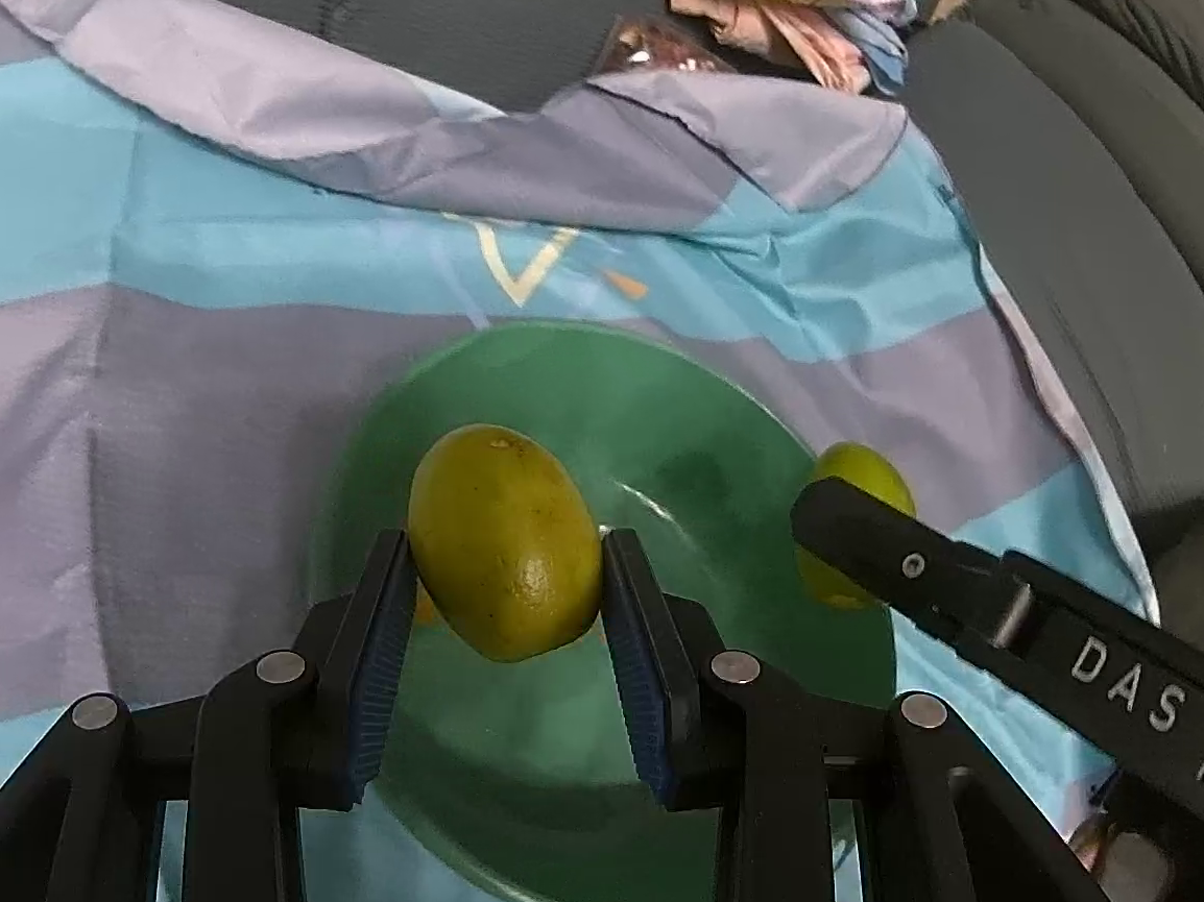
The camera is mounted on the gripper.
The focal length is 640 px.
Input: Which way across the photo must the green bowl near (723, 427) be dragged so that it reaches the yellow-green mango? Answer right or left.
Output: left
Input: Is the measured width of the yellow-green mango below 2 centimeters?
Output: no
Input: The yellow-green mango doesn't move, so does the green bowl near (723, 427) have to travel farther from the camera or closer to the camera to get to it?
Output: closer
